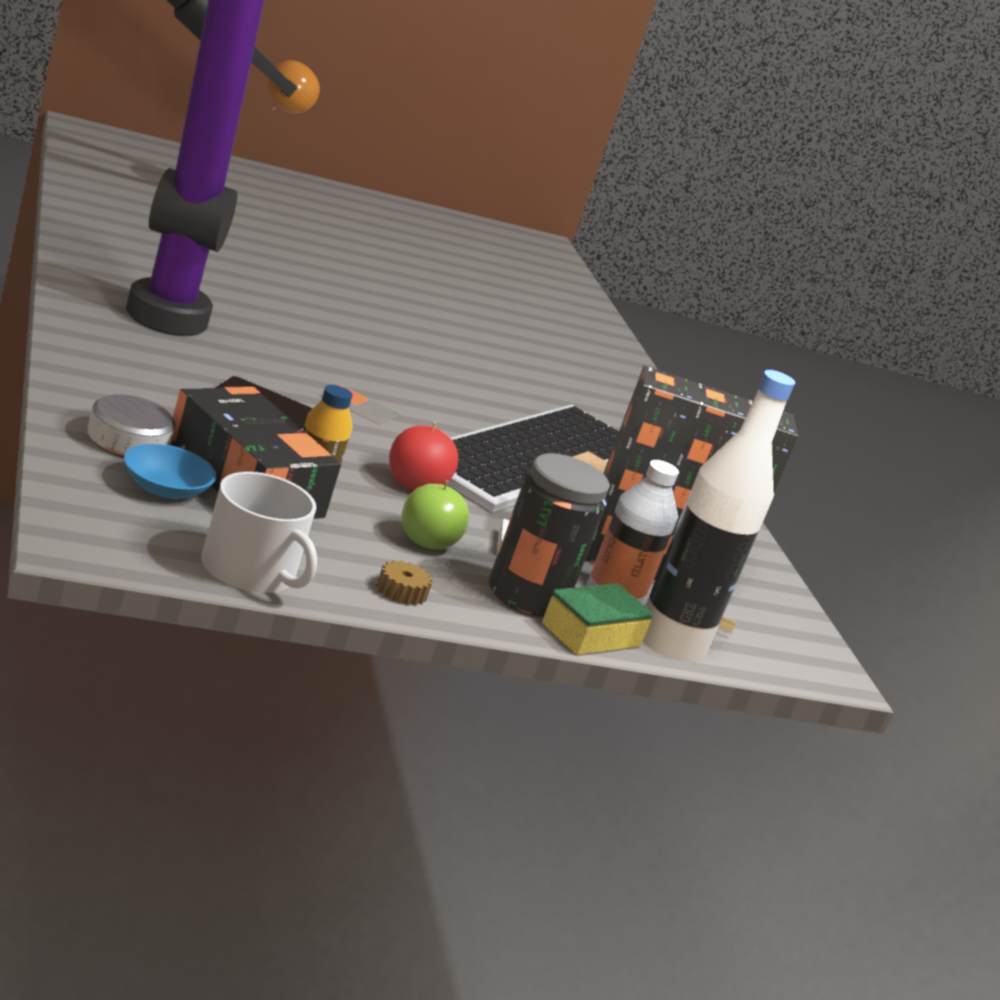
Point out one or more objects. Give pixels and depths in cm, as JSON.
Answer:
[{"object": "can", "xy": [129, 423], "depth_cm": 174.5}, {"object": "jar", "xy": [548, 532], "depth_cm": 168.0}]

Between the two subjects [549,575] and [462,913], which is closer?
[549,575]

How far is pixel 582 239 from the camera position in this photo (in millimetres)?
5147

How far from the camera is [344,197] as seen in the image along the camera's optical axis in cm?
279.7

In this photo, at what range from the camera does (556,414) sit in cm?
218.6

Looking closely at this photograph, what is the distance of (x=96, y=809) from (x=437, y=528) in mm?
884

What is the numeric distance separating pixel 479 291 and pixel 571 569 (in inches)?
37.82

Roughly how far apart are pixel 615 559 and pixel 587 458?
25.7 cm

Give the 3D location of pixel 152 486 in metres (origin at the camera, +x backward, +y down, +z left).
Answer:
(-1.677, -0.013, 0.335)

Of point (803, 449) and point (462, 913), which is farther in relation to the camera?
point (803, 449)

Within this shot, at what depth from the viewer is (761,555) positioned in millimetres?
2036

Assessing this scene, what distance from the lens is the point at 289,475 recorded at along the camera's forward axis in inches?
67.27

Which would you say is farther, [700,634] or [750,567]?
[750,567]

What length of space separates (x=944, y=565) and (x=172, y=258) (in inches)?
101.60

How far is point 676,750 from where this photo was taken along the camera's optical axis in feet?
9.812

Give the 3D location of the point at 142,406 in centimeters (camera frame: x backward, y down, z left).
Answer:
(-179.0, -9.6, 36.8)

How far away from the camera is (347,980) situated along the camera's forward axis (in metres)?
2.225

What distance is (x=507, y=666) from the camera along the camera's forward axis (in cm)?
165.8
